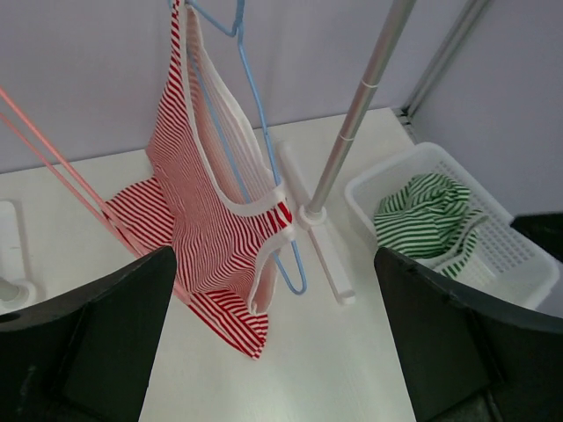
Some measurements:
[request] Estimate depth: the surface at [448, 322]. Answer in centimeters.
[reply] About 9.0cm
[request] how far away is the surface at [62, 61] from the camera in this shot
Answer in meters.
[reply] About 0.504m
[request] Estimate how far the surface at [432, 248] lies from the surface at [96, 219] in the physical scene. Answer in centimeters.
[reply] About 59.3cm
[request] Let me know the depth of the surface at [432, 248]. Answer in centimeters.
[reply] About 55.5cm
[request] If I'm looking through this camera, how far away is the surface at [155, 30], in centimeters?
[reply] About 51.4cm
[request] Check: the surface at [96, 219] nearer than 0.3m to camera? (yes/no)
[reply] No
